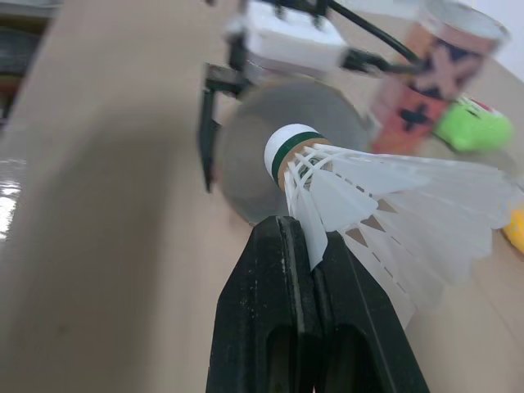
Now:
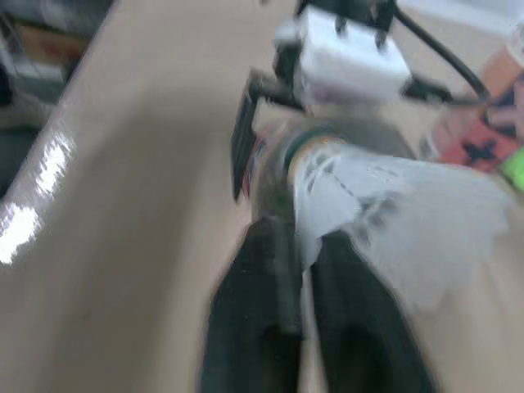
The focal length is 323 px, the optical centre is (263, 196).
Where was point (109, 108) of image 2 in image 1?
[60, 127]
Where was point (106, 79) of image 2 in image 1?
[52, 101]
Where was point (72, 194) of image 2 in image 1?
[34, 213]
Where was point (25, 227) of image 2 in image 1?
out of view
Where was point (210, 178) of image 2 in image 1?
[173, 179]
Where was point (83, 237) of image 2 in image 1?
[53, 252]
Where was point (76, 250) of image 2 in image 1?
[47, 265]
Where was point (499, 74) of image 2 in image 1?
[415, 44]
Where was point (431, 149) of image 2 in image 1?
[373, 121]
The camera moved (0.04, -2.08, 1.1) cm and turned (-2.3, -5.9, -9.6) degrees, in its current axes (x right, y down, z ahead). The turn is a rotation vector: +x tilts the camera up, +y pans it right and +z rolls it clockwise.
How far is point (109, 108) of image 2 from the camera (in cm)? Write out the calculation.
Match in image 1: (60, 127)
Lens distortion: small
Corrected for the turn = (60, 127) rotated by (2.3, 5.9, 9.6) degrees = (116, 89)
Parallax in y = 89 − 108 = -19 px
Pixels from centre = 89 − 196 = -107 px
Depth = (focal length × move down − pixels from centre × move ahead) / parallax = (323 × (-2.08) − (-107) × 1.1) / (-19) = (-671.84 − (-117.7)) / (-19) = -554.14 / (-19) = 29.2 cm
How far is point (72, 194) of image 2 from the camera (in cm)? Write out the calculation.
Match in image 1: (34, 213)
Lens distortion: small
Corrected for the turn = (34, 213) rotated by (2.3, 5.9, 9.6) degrees = (82, 166)
Parallax in y = 166 − 194 = -28 px
Pixels from centre = 166 − 196 = -30 px
Depth = (focal length × move down − pixels from centre × move ahead) / parallax = (323 × (-2.08) − (-30) × 1.1) / (-28) = (-671.84 − (-33)) / (-28) = -638.84 / (-28) = 22.8 cm
